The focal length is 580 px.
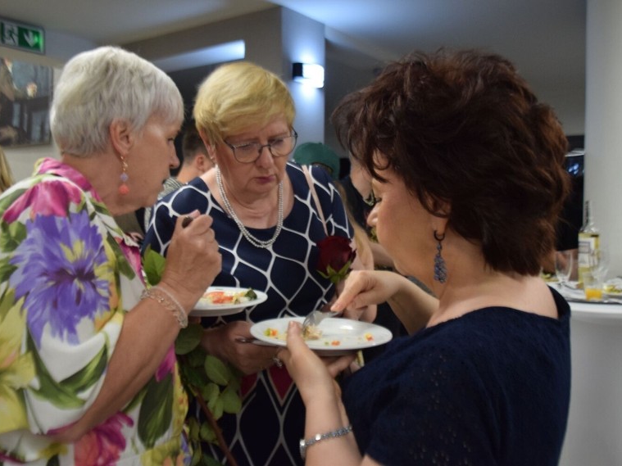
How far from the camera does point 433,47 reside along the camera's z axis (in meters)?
6.76

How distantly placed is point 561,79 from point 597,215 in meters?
5.78

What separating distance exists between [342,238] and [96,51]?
69 centimetres

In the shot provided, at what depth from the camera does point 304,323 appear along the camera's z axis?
1283 millimetres

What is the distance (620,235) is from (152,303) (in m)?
3.95

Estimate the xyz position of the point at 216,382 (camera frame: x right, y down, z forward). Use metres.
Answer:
(-0.21, 0.33, 1.28)

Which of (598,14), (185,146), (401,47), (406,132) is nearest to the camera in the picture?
(406,132)

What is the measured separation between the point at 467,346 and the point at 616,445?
2134 mm

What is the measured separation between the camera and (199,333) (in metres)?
1.28

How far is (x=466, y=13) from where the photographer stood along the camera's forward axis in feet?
18.8

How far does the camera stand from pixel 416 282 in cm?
304

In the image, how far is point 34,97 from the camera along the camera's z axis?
471cm

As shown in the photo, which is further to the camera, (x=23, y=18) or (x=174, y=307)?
(x=23, y=18)

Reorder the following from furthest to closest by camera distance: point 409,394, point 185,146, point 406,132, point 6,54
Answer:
1. point 6,54
2. point 185,146
3. point 406,132
4. point 409,394

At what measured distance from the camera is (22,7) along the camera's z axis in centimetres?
528

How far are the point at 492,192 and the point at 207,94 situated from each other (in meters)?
0.90

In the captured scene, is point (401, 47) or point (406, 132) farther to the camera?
point (401, 47)

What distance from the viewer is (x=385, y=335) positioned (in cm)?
120

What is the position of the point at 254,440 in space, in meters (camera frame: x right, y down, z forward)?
(-0.14, 0.51, 1.43)

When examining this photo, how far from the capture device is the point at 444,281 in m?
0.91

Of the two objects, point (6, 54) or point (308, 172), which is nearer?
point (308, 172)

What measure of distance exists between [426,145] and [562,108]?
1089 cm

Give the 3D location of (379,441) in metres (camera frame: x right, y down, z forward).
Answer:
(0.08, 0.26, 0.72)
